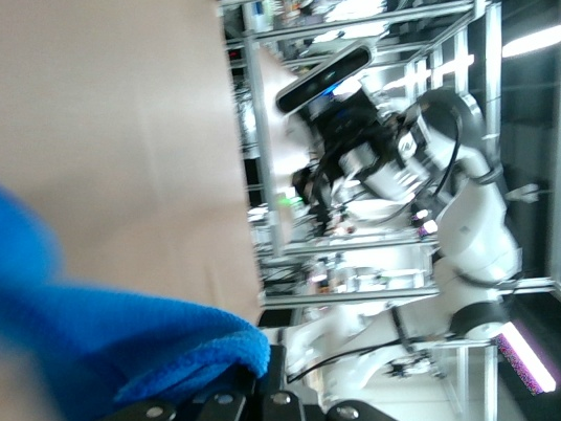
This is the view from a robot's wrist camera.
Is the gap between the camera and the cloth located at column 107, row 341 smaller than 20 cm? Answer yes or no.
yes
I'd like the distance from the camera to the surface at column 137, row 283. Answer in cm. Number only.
73.0
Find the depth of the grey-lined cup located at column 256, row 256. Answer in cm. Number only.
not visible
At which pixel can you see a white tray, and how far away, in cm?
no white tray visible
